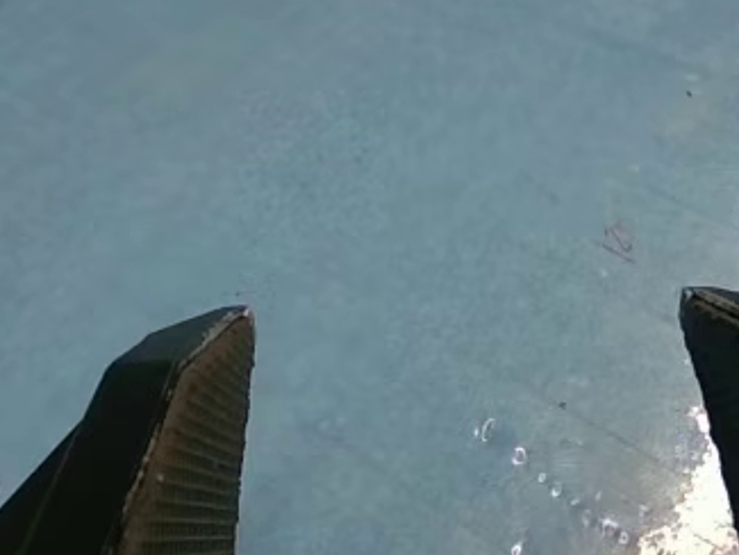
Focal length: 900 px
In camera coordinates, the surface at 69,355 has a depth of 0.182 m.
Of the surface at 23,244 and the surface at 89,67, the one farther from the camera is the surface at 89,67.
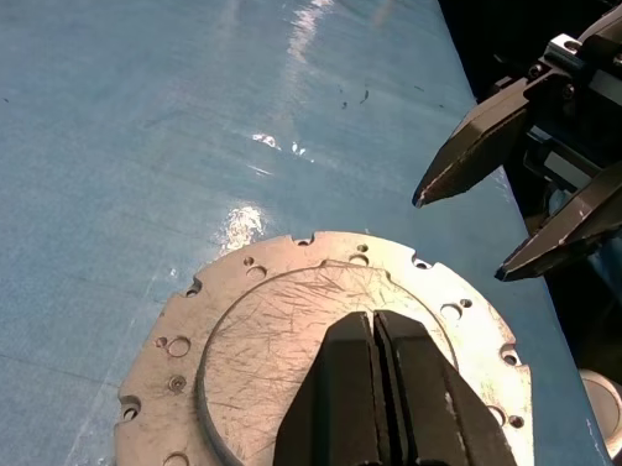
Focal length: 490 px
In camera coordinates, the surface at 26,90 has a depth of 0.219 m.
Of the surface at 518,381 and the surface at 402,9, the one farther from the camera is the surface at 402,9.
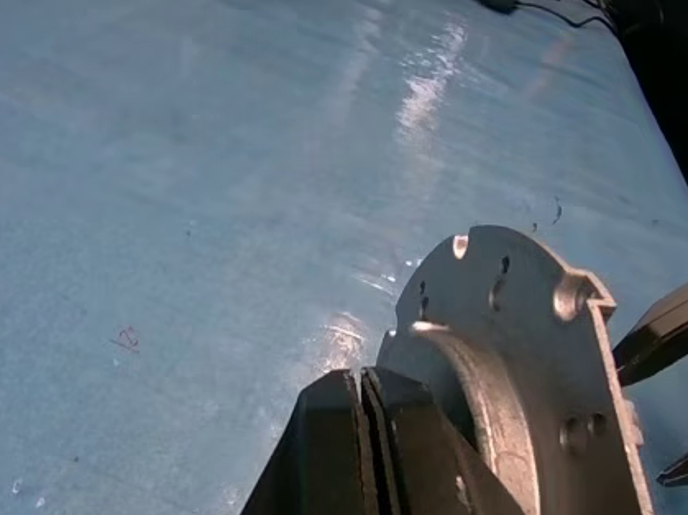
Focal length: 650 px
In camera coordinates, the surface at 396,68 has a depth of 0.495 m.
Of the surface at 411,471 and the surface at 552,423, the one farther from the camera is the surface at 552,423.
